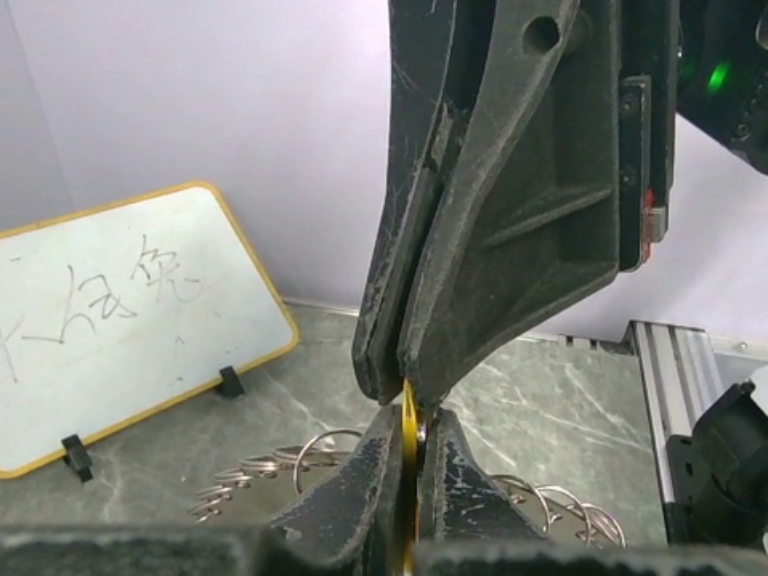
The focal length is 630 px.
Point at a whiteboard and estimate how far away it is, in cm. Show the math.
Position in the image: (85, 321)
Edges: (53, 219), (144, 416)
Span in pixels = sqrt((144 - 53)**2 + (416 - 219)**2) = 217 px
Real span ~ 21.1 cm
Depth = focal length * real span / span in pixels = 630 * 21.1 / 217 = 61.3 cm
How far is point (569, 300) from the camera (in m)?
0.158
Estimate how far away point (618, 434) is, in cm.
64.5
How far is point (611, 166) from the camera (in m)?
0.153
